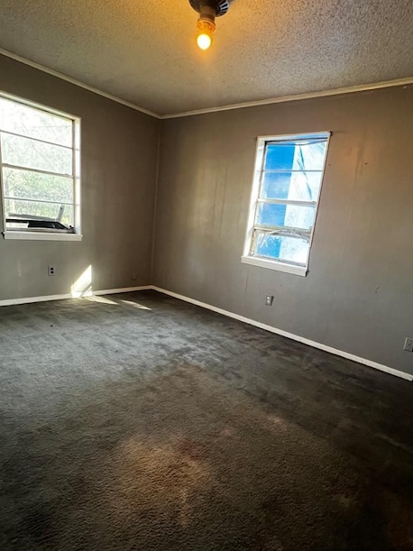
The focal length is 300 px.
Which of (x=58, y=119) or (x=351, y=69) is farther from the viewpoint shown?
(x=58, y=119)

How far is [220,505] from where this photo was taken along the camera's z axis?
4.26 ft

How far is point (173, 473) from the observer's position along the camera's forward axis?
4.76 ft

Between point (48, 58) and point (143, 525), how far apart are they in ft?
13.7

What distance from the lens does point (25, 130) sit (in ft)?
12.2

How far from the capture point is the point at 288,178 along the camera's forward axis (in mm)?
3689

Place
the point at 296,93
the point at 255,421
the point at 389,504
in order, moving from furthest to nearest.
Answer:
the point at 296,93, the point at 255,421, the point at 389,504

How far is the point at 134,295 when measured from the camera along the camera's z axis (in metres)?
4.82

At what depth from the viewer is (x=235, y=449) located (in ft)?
5.44

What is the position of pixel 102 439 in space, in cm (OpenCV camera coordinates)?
(-58, 93, 165)

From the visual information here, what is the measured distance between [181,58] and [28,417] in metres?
3.21

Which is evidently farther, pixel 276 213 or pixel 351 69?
pixel 276 213

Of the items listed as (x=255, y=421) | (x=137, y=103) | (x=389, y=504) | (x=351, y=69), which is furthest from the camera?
(x=137, y=103)

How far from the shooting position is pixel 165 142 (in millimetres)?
4911

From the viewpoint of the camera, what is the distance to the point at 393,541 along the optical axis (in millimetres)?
1190

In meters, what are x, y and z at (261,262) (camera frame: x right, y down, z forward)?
(0.72, -0.14, 3.86)

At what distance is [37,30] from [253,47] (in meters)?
1.88

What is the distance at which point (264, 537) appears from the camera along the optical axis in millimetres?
1169

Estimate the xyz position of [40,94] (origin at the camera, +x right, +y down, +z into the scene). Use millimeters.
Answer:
(-1885, -2041, 3679)

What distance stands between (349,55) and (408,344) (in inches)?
102

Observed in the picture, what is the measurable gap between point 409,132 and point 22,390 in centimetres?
383

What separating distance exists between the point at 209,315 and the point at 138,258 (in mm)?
1683

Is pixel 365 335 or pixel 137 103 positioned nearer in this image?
pixel 365 335
